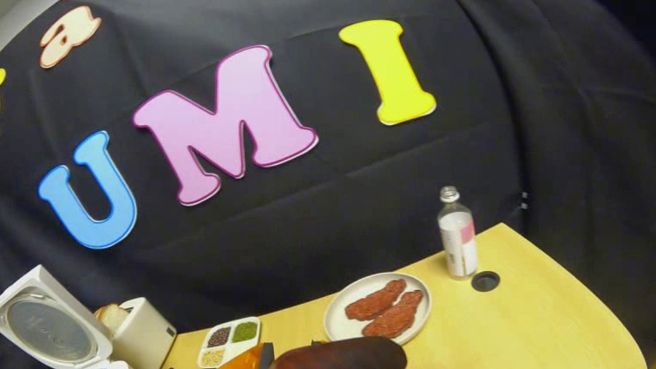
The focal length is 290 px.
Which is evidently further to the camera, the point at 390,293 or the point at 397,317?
the point at 390,293

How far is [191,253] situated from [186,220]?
0.101 metres

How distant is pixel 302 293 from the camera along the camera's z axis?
691mm

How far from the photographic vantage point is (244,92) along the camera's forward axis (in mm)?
580

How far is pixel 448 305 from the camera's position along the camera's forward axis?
41.3 centimetres

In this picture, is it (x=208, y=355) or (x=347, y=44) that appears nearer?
(x=208, y=355)

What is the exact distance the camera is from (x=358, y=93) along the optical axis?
0.623 meters

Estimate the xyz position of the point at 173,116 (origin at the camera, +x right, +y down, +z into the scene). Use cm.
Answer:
(-34.5, -19.0, 55.9)

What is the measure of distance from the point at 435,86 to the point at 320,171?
0.394m

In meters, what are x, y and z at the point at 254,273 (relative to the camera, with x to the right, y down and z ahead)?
(-0.184, 0.257, 0.659)

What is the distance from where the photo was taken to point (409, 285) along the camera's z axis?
49.6 centimetres

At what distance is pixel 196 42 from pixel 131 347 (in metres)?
0.830

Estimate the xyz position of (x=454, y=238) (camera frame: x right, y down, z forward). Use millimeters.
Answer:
(220, 97, 439)

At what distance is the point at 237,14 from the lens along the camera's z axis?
0.542m

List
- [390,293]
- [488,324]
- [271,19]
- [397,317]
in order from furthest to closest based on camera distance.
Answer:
[271,19] > [390,293] > [397,317] > [488,324]

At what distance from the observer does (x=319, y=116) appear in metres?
0.618

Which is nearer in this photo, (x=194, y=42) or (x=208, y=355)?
(x=208, y=355)

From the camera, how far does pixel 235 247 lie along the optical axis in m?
0.638

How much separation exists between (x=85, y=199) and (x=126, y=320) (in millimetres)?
383

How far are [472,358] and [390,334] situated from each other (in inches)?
5.89

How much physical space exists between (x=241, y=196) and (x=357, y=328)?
40.9 cm

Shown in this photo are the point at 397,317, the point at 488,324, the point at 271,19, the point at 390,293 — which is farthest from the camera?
the point at 271,19

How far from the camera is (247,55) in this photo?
566 mm
